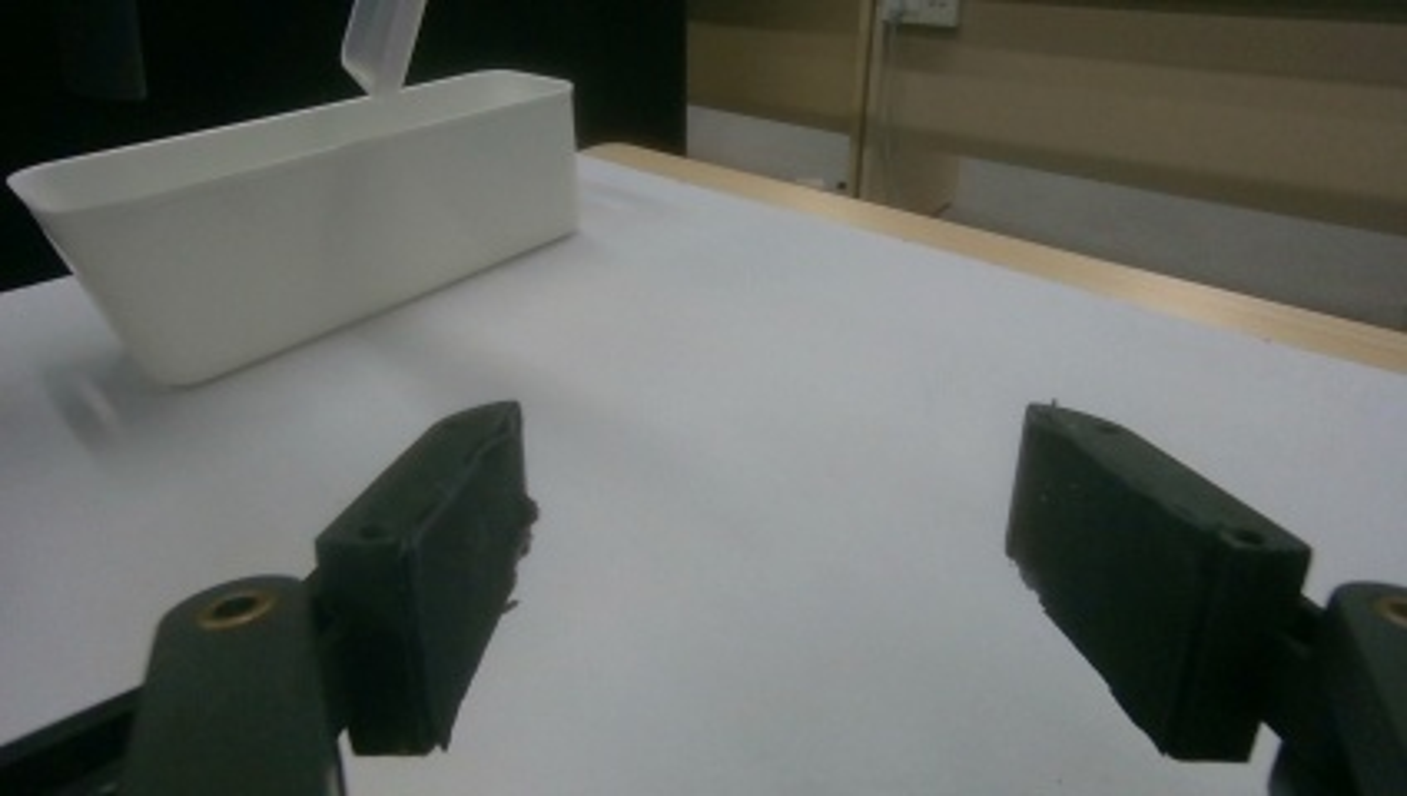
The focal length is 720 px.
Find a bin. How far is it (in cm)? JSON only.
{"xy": [330, 200], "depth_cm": 36.1}
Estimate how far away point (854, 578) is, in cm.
24.6
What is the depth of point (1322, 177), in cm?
119.2
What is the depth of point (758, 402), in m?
0.33
